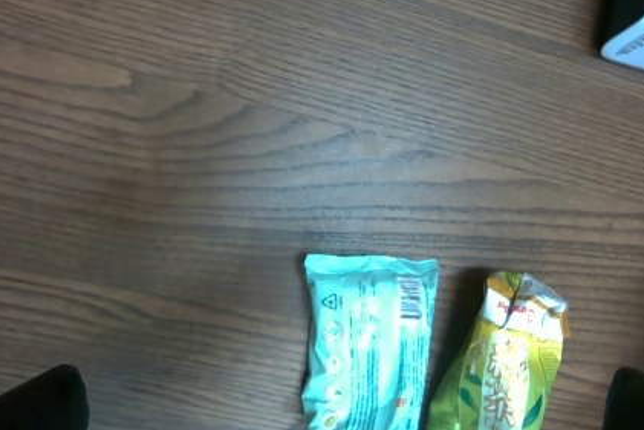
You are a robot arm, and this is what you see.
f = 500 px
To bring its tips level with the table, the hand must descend 21.0 cm.
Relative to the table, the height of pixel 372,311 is 2.7 cm.
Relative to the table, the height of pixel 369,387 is 2.8 cm.
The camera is 30.2 cm above the table.
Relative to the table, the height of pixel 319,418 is 2.2 cm.
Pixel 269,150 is 0.0 cm above the table.
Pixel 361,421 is 2.9 cm above the table.
